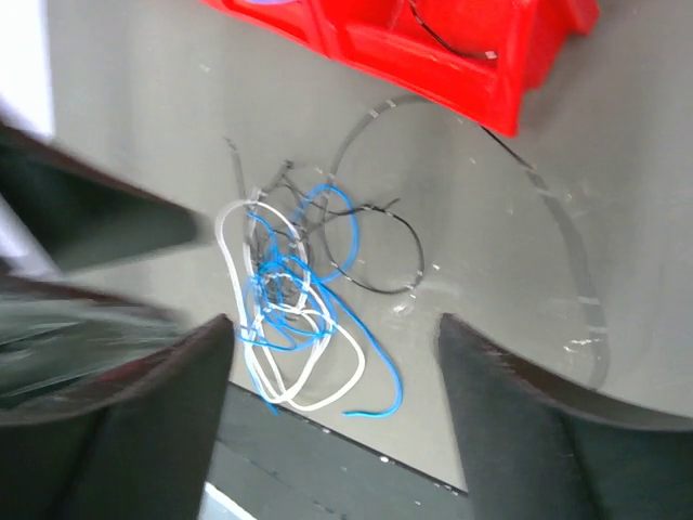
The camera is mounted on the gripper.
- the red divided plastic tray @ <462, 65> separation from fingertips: 12 centimetres.
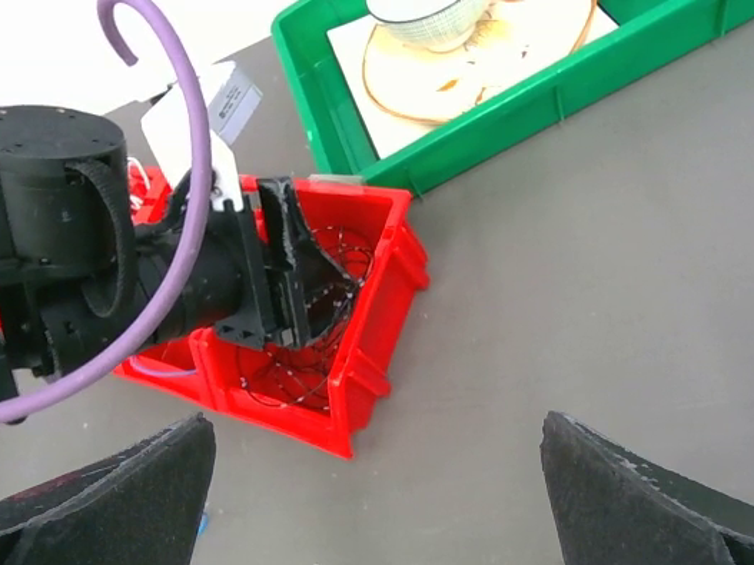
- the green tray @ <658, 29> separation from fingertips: 39 centimetres.
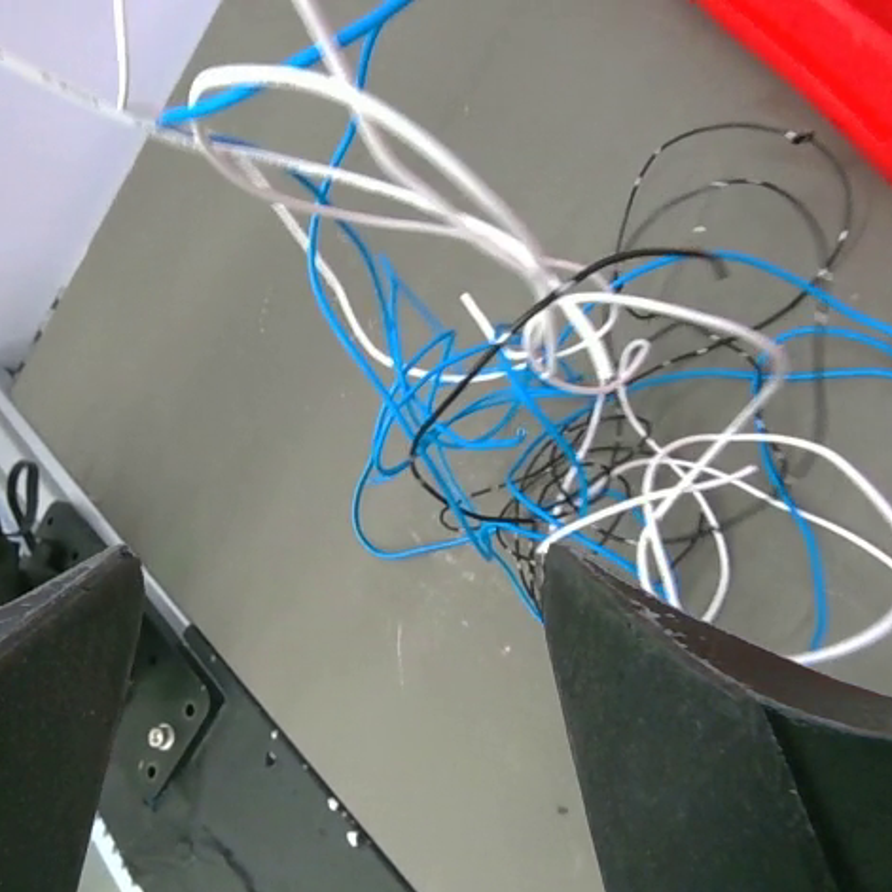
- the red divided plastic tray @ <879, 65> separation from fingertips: 23 centimetres.
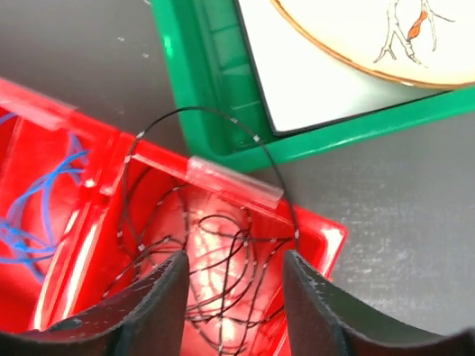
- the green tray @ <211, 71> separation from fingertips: 14 centimetres.
